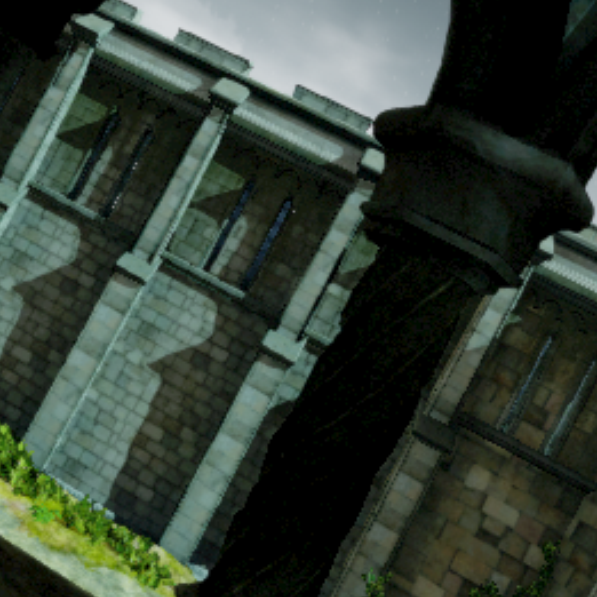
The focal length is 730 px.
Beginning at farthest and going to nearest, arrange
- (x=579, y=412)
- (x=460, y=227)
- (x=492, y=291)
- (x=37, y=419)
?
(x=579, y=412) > (x=37, y=419) > (x=492, y=291) > (x=460, y=227)

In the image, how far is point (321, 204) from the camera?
16.9 m

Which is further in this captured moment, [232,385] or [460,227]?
[232,385]

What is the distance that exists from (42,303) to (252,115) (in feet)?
21.7

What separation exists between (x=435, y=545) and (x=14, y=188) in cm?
1223

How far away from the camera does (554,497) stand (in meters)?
17.1

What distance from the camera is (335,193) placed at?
1693 centimetres

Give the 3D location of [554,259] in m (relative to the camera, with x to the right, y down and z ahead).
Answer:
(5.34, -0.93, 16.97)

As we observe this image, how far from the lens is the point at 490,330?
655 inches

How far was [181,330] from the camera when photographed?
16728 mm

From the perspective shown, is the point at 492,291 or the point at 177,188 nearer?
the point at 492,291

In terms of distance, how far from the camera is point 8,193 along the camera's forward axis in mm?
16194

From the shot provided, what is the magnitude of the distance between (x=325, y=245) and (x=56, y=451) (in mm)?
7670

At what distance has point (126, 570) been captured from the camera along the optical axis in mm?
13856

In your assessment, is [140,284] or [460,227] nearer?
[460,227]

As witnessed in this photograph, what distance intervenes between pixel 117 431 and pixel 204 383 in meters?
2.25

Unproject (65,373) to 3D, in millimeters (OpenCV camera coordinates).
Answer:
(-5279, 1688, 16005)

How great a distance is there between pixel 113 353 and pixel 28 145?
17.5 ft

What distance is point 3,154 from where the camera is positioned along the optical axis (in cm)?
1674

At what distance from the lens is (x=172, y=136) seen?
16.8 m

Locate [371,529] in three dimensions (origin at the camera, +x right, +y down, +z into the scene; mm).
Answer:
(1355, 4722, 16254)

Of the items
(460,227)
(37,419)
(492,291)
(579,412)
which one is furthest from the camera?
(579,412)

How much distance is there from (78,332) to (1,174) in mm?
4202
